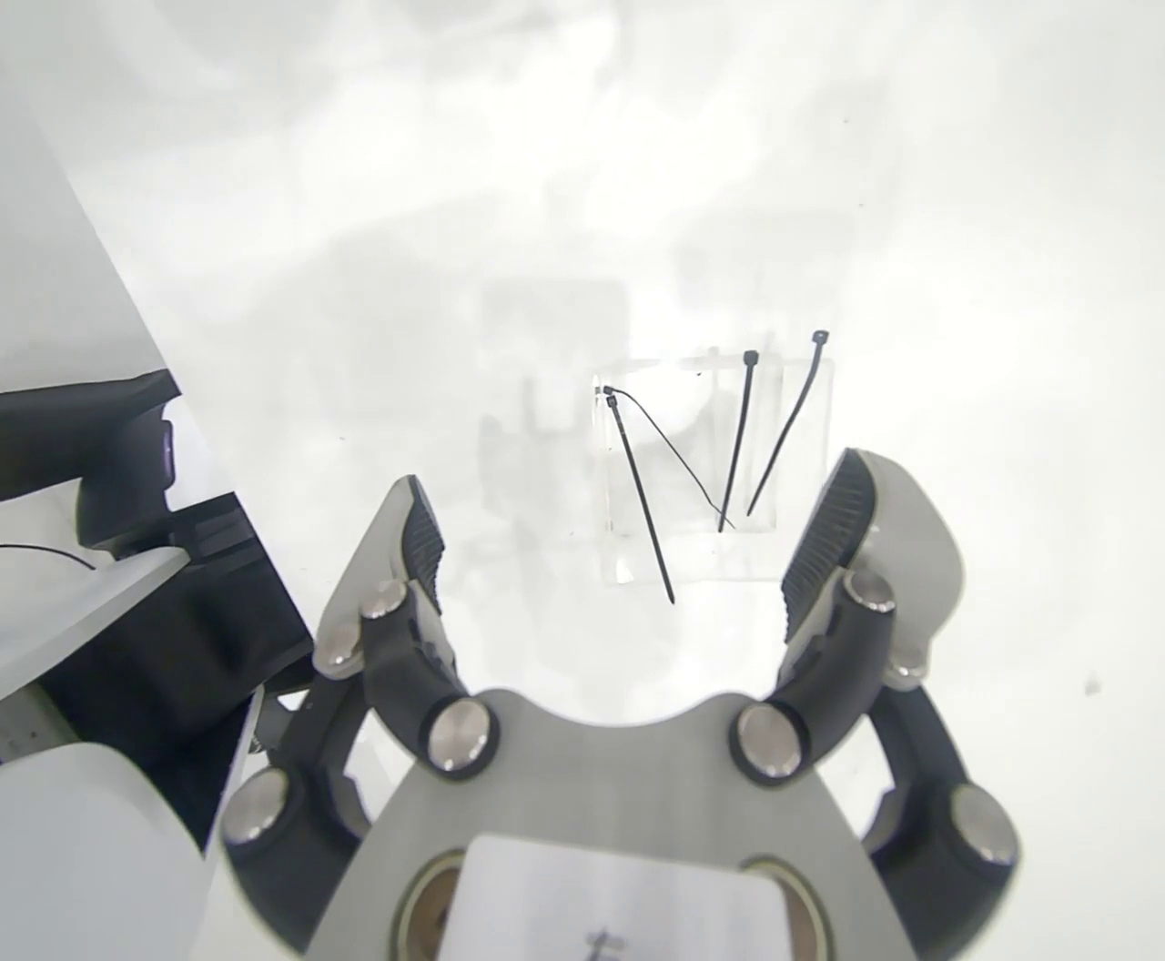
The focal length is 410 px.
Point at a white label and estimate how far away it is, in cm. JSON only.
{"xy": [528, 899], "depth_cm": 4.4}
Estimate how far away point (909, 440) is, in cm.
19.7
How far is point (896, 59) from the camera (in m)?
0.166
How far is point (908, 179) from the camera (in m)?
0.175
